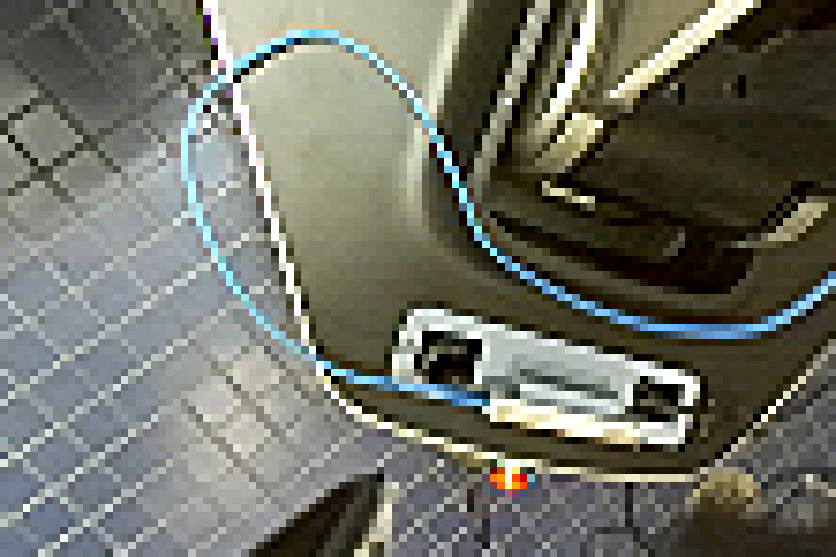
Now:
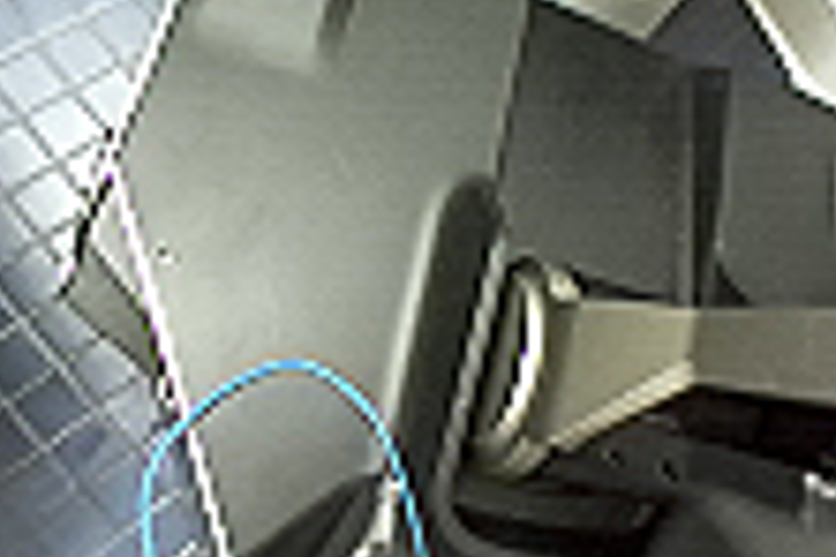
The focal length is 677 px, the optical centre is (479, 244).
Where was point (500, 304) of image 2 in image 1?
[558, 1]
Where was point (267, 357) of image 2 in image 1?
[304, 26]
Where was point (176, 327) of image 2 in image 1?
out of view
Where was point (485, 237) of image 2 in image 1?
out of view
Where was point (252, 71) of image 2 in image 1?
out of view
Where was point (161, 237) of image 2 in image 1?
out of view
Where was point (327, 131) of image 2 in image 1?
out of view
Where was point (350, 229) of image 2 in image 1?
out of view
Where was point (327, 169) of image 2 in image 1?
out of view
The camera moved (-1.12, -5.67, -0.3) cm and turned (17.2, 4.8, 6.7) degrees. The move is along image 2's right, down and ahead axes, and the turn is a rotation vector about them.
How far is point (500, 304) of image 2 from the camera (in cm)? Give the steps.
Same point in image 1: (558, 1)
Lens distortion: small
With the camera's turn undone = (558, 1) rotated by (-17.2, -4.8, -6.7) degrees = (482, 210)
Disparity in y = 210 - 304 = -94 px
Pixels from centre = 210 - 244 = -34 px
Depth = (focal length × move down - pixels from centre × move ahead) / disparity = (677 × (-5.67) - (-34) × (-0.3)) / (-94) = (-3838.59 - 10.2) / (-94) = -3848.79 / (-94) = 40.9 cm
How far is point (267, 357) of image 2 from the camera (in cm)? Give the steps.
Same point in image 1: (304, 26)
Lens distortion: small
With the camera's turn undone = (304, 26) rotated by (-17.2, -4.8, -6.7) degrees = (239, 258)
Disparity in y = 258 - 357 = -99 px
Pixels from centre = 258 - 244 = 14 px
Depth = (focal length × move down - pixels from centre × move ahead) / disparity = (677 × (-5.67) - 14 × (-0.3)) / (-99) = (-3838.59 - (-4.2)) / (-99) = -3834.39 / (-99) = 38.7 cm
